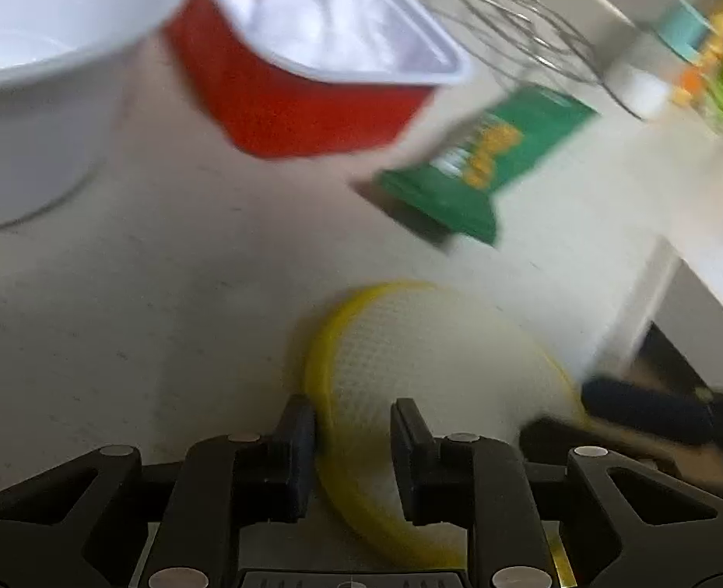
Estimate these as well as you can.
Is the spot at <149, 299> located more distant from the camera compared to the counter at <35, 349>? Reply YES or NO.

YES

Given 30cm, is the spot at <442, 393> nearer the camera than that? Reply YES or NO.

YES

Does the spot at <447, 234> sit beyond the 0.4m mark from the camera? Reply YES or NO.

NO

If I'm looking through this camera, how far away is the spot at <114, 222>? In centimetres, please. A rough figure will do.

19cm

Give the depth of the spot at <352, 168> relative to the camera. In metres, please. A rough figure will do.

0.26m

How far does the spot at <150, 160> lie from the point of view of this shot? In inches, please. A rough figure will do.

8in

